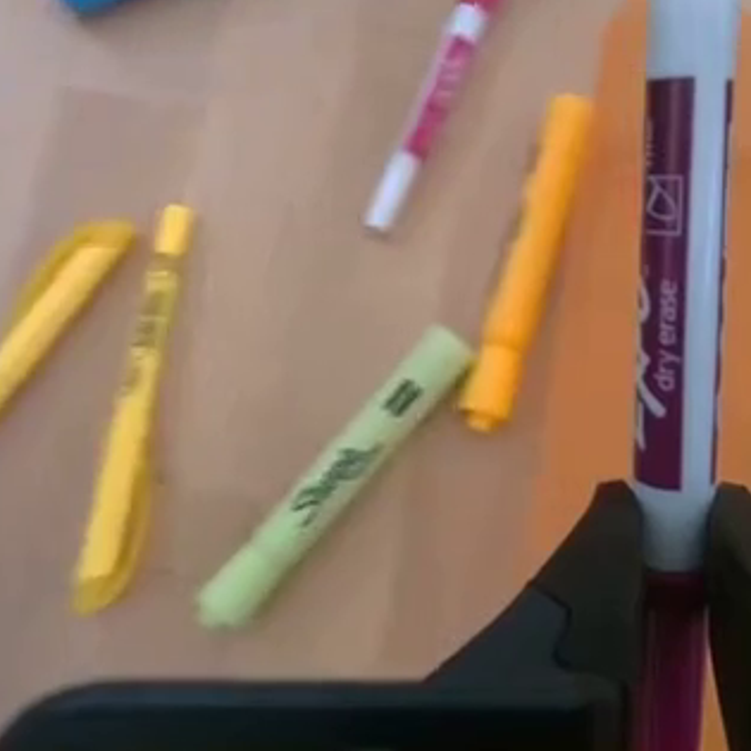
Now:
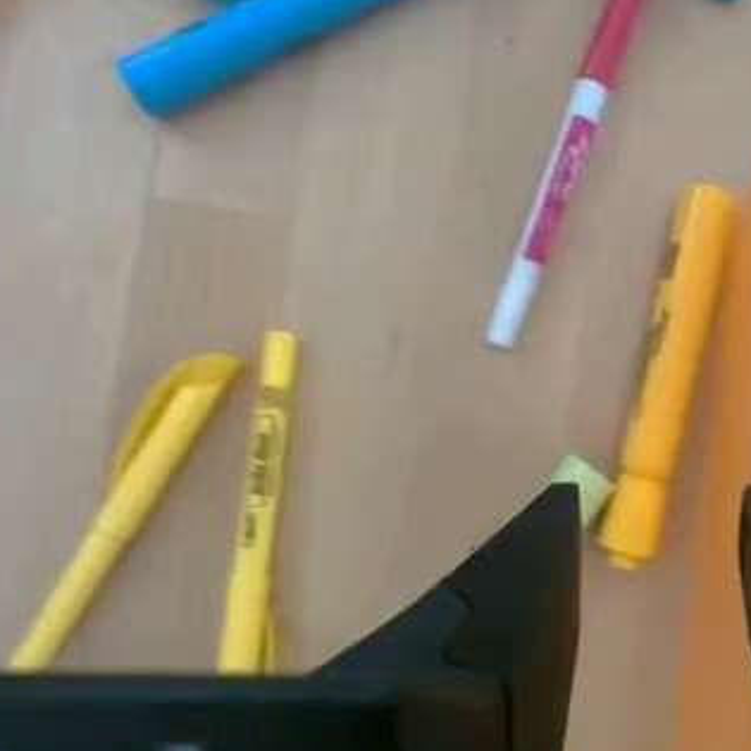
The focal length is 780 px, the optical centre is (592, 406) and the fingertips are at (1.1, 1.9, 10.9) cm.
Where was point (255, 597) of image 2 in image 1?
[134, 440]
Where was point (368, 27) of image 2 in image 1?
out of view
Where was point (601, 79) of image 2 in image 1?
[482, 5]
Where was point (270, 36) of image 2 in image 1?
out of view
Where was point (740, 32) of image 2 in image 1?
out of view
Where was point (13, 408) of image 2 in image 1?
out of view
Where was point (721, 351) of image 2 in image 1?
[577, 237]
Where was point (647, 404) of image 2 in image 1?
[509, 282]
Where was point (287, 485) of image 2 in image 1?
[172, 340]
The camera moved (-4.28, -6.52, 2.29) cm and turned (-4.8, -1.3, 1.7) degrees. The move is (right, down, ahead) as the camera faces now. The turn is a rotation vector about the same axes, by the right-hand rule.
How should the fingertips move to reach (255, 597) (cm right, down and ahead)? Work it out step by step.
Same point in image 1: (134, 440)
Lens distortion: small
Corrected for the turn = (134, 440) rotated by (4.8, 1.3, -1.7) degrees = (158, 388)
Disparity in y = 388 - 597 = -209 px
Pixels from centre = 388 - 406 = -18 px
Depth = (focal length * move down - pixels from centre * move ahead) / disparity = (780 * (-6.52) - (-18) * 2.29) / (-209) = (-5085.6 - (-41.22)) / (-209) = -5044.38 / (-209) = 24.1 cm
Right of the camera = (x - centre x) * depth / focal length = (255 - 592) * 24.1 / 780 = -10.4 cm
Down from the camera = (y - centre y) * depth / focal length = (597 - 406) * 24.1 / 780 = 5.9 cm
Offset = (right, down, depth) - fingertips = (-10.4, 5.9, 24.1) - (1.1, 1.9, 10.9) = (-11.5, 4.0, 13.2) cm
Would closing now pinch that exact spot? no
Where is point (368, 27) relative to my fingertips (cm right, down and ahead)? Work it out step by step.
Same point in image 1: out of view, so can't triangulate
Depth by eye ≈ 25.0 cm
Right of the camera ≈ -7.3 cm
Down from the camera ≈ -12.3 cm
Offset = (right, down, depth) - fingertips = (-7.3, -12.3, 25.0) - (1.1, 1.9, 10.9) = (-8.4, -14.2, 14.1) cm
Would closing now pinch that exact spot? no
